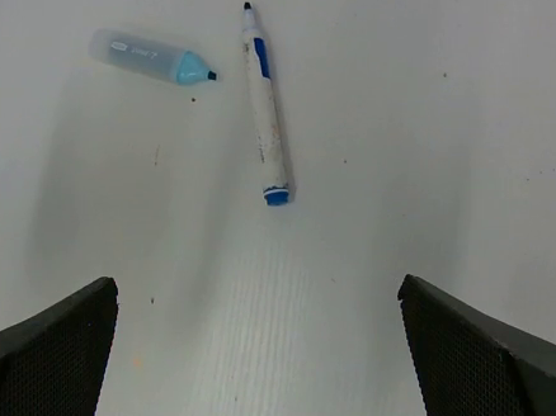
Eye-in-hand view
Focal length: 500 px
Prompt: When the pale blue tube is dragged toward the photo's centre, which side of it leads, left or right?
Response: right

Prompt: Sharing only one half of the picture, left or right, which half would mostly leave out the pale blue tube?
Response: right

